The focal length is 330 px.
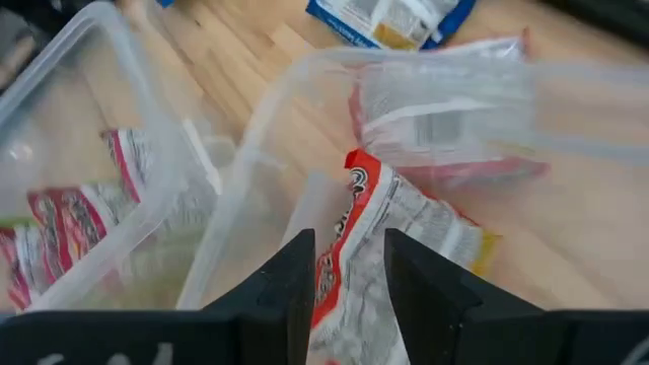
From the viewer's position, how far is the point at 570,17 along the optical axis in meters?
0.239

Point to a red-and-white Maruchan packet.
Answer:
(377, 232)

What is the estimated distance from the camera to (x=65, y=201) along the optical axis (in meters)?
0.282

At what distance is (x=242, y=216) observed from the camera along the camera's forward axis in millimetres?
281

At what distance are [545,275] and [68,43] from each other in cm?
37.8

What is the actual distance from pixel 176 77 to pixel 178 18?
0.105 m

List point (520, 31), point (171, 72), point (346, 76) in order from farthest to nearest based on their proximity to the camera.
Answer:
point (171, 72) → point (346, 76) → point (520, 31)

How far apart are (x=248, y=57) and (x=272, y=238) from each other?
0.220 meters

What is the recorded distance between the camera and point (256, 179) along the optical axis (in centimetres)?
32.0

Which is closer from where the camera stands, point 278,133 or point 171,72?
point 278,133

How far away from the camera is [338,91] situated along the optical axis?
0.314m

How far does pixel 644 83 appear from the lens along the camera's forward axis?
21.5 cm

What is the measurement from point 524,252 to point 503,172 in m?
0.055

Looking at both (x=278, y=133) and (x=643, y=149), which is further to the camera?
(x=278, y=133)

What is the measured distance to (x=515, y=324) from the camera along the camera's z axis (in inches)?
1.81

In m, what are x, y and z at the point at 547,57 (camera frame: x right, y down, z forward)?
(0.168, -0.095, 0.243)

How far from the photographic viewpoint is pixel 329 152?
299 mm

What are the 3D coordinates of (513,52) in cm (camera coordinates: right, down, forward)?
(14.1, -9.7, 24.0)
